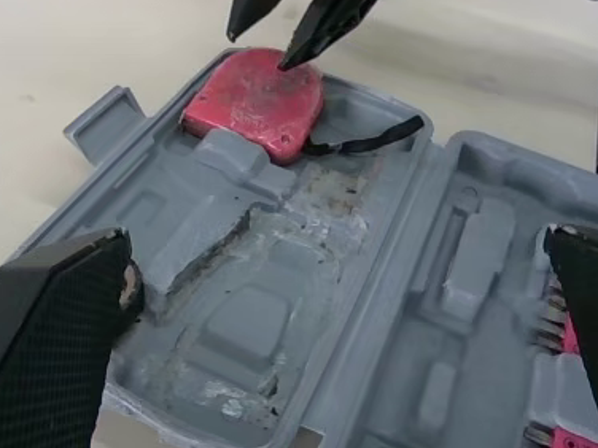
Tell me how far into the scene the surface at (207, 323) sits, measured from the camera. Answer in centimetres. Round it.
approx. 23 centimetres
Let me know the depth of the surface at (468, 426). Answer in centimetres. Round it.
approx. 22 centimetres
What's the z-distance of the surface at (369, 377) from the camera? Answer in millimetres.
approx. 212 millimetres
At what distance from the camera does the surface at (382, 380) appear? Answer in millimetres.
approx. 222 millimetres
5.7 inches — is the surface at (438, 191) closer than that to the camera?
no
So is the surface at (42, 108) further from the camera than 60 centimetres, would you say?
no
